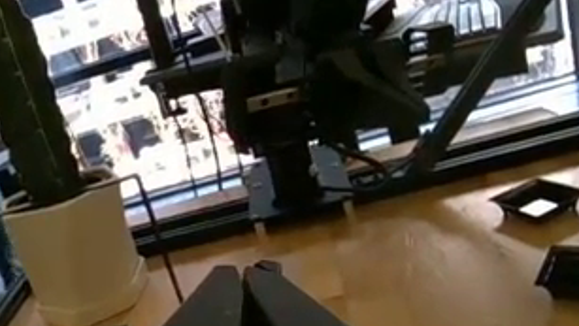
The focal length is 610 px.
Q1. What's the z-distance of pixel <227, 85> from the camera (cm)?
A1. around 45.4 cm

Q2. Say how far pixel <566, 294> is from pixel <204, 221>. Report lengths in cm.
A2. around 42.3 cm

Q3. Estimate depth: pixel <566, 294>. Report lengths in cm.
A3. around 49.6 cm

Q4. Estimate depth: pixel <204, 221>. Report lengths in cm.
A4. around 77.6 cm

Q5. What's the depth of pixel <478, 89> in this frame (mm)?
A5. around 744 mm

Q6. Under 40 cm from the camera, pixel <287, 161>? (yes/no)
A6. no

